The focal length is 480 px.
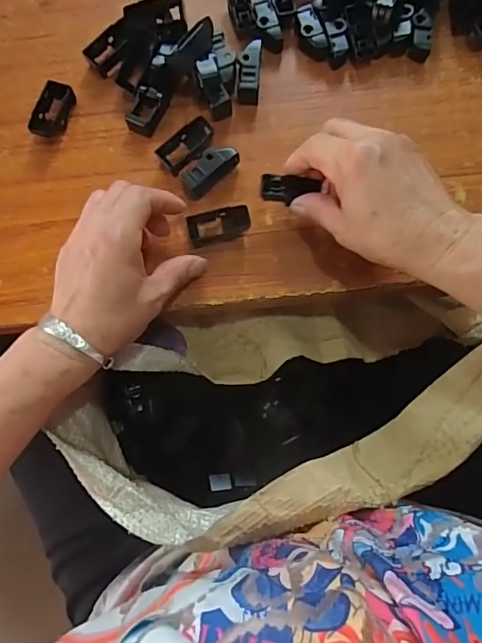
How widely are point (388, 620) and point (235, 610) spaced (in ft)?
0.24

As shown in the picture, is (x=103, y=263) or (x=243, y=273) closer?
(x=103, y=263)

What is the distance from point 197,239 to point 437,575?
0.929 feet

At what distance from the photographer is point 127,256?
33.0 cm

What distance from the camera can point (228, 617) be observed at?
9.36 inches

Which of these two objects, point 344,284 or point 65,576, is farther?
point 65,576

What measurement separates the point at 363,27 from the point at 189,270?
0.843 ft

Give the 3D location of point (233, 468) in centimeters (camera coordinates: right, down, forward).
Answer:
(-0.7, 13.8, 45.3)

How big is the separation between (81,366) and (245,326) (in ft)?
0.59

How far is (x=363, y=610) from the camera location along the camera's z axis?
0.746 ft

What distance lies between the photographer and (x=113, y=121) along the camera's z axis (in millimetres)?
424

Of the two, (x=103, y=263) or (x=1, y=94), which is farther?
(x=1, y=94)

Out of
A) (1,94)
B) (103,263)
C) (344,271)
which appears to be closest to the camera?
(103,263)

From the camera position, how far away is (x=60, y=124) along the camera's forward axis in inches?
16.40

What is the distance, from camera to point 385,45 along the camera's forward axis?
410 mm

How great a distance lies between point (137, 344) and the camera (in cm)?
41.3

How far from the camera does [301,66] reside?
1.405 ft

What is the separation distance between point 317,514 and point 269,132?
31.2 cm

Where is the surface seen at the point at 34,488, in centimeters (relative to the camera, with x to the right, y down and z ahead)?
(-20.2, 16.3, 47.1)

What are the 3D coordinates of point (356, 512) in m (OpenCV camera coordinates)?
(0.085, 0.140, 0.355)

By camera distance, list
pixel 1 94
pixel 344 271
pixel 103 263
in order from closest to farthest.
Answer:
pixel 103 263, pixel 344 271, pixel 1 94

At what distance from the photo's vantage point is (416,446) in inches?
15.05

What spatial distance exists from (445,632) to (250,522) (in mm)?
145
